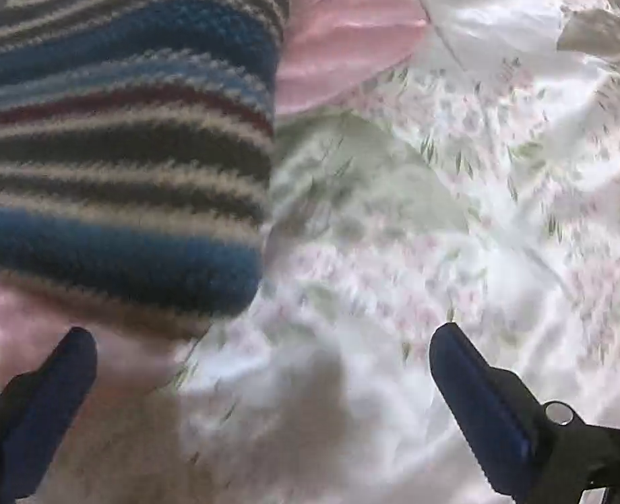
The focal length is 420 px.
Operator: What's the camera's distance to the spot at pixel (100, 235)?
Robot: Close to 137 millimeters.
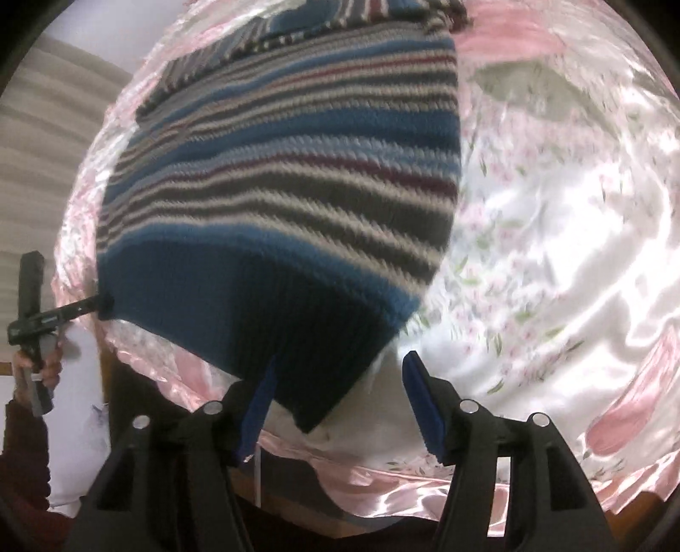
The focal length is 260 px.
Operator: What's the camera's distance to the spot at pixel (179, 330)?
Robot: Close to 200 millimeters.
